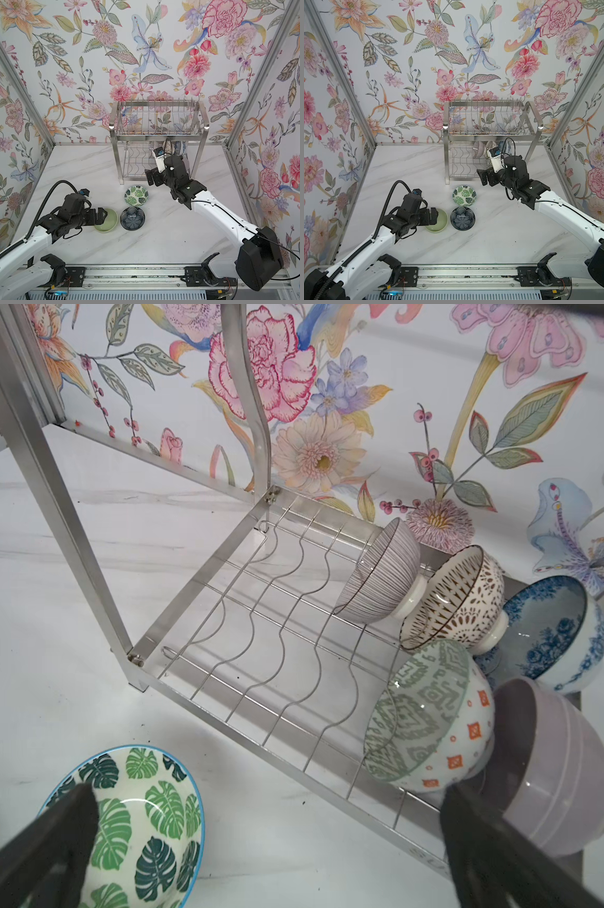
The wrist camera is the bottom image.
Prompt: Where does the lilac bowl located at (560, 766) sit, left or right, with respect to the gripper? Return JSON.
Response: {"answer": "right"}

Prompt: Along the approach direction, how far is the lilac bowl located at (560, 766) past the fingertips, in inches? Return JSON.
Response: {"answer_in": 3.1}

